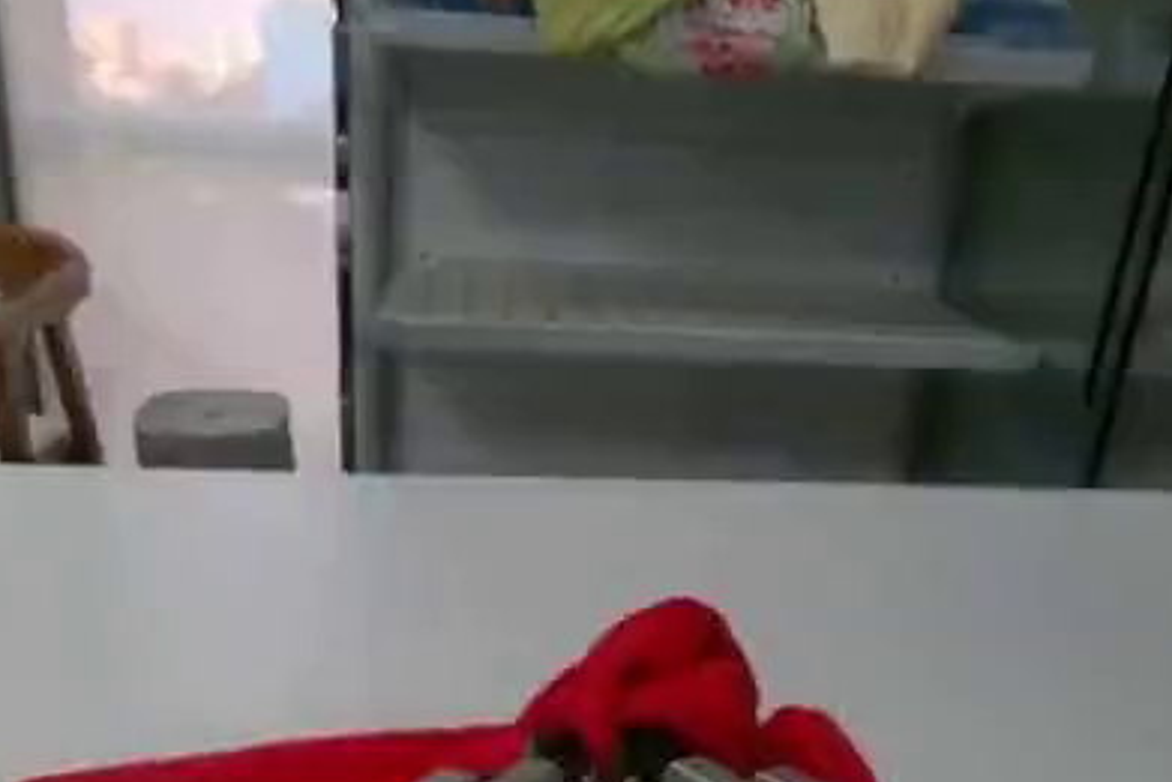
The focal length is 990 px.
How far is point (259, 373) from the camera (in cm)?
189.2
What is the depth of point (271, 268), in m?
1.82
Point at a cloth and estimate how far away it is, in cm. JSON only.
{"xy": [882, 22], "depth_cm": 117.9}
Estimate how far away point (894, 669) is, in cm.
43.3
